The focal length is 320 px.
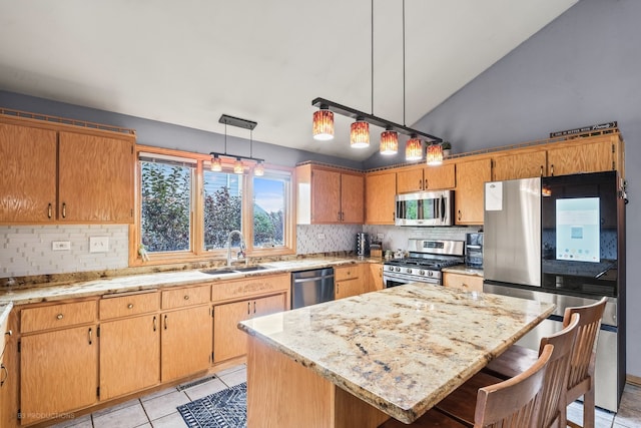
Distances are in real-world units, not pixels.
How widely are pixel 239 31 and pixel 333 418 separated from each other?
106 inches

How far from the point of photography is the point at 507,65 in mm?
3746

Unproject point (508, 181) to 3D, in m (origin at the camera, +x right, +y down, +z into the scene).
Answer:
(1.72, -0.29, 2.96)

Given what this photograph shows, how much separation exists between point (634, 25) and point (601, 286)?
2448 millimetres

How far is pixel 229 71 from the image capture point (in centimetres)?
292

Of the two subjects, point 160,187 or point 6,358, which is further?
point 160,187

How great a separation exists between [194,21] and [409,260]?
3.42m

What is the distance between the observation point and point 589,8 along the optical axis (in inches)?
126

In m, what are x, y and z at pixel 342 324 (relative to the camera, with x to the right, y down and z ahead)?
(0.10, 0.53, 1.55)

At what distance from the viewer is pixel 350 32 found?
2.87 m

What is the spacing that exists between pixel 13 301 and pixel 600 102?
5086 millimetres

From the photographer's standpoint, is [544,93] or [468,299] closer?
[468,299]

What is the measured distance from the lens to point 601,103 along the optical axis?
3.13 m

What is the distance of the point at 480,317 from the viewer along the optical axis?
1.67 metres

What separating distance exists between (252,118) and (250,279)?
1.74 meters

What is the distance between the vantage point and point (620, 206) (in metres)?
2.61

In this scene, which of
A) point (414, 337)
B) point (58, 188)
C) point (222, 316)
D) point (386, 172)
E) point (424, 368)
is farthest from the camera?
point (386, 172)

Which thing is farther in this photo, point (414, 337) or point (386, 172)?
point (386, 172)

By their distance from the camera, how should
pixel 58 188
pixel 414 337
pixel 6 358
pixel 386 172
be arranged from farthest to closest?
pixel 386 172 → pixel 58 188 → pixel 6 358 → pixel 414 337

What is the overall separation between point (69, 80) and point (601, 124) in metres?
4.71

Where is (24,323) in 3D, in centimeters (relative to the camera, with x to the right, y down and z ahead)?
(-197, 73, 215)

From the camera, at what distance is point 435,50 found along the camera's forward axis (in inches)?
133

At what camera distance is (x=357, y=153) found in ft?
16.3
